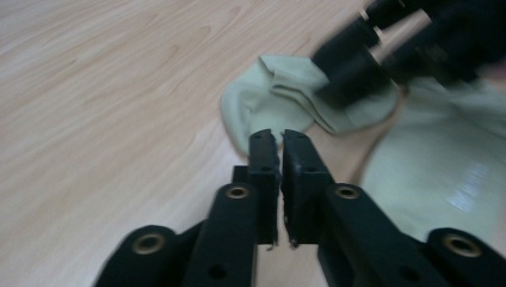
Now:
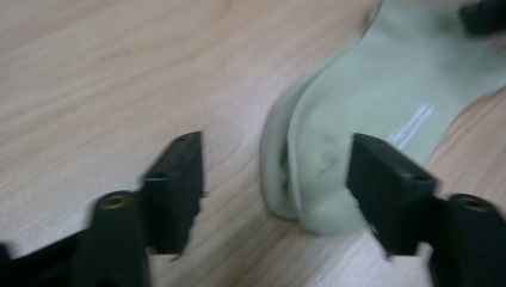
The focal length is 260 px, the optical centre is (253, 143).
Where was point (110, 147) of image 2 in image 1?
[97, 160]
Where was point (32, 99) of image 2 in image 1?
[35, 140]
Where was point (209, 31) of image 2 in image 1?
[164, 68]
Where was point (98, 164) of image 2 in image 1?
[89, 173]
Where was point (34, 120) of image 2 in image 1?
[37, 153]
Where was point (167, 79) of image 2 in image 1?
[135, 106]
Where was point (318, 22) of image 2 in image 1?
[246, 45]
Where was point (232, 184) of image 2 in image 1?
[191, 166]
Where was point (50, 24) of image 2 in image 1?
[44, 87]
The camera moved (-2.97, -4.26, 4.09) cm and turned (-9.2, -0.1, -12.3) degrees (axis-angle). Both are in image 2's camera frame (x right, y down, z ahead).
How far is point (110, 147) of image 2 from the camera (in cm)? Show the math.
In image 1: (97, 160)
Lens distortion: small
Corrected for the turn = (97, 160) rotated by (9.2, 0.1, 12.3) degrees = (100, 84)
Shift in y = 84 - 147 = -63 px
Pixels from centre = 84 - 143 = -59 px
Depth = (focal length * move down - pixels from centre * move ahead) / shift = (260 * (-4.26) - (-59) * 4.09) / (-63) = (-1107.6 - (-241.31)) / (-63) = -866.29 / (-63) = 13.8 cm
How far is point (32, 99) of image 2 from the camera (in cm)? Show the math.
In image 1: (35, 140)
Lens distortion: small
Corrected for the turn = (35, 140) rotated by (9.2, 0.1, 12.3) degrees = (40, 50)
Shift in y = 50 - 99 = -49 px
Pixels from centre = 50 - 143 = -93 px
Depth = (focal length * move down - pixels from centre * move ahead) / shift = (260 * (-4.26) - (-93) * 4.09) / (-49) = (-1107.6 - (-380.37)) / (-49) = -727.23 / (-49) = 14.8 cm
